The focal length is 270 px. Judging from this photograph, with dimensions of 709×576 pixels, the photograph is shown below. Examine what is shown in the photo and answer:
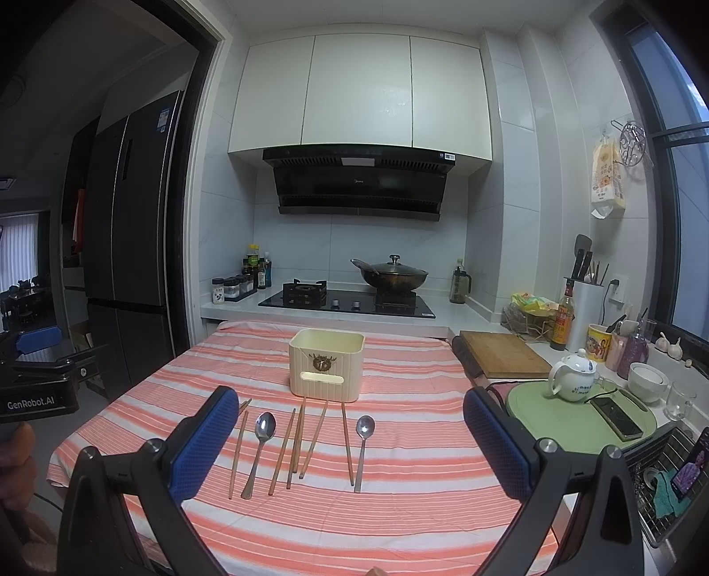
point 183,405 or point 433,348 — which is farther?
point 433,348

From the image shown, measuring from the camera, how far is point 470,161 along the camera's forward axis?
1.07 m

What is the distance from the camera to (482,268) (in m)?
1.19

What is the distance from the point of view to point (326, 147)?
1.06 meters

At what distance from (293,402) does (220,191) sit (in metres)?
1.05

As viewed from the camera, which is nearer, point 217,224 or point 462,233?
point 217,224

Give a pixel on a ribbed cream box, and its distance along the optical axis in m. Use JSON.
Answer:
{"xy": [326, 366], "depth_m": 0.564}

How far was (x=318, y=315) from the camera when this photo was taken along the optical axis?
3.394 feet

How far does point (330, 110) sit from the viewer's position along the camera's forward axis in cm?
100.7

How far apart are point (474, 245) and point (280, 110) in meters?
1.20

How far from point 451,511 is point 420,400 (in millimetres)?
314

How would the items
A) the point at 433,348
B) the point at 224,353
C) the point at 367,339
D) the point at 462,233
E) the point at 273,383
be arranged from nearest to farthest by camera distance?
the point at 273,383, the point at 224,353, the point at 433,348, the point at 367,339, the point at 462,233

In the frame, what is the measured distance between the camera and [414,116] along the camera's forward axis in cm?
98.3

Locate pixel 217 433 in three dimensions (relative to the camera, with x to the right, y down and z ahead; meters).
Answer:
(-0.051, 0.049, 0.088)

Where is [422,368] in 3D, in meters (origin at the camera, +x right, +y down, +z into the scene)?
(0.208, 0.178, 0.747)

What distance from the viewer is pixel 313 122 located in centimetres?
102.7

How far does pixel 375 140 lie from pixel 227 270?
94.5 centimetres

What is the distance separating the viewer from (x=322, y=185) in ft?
4.24
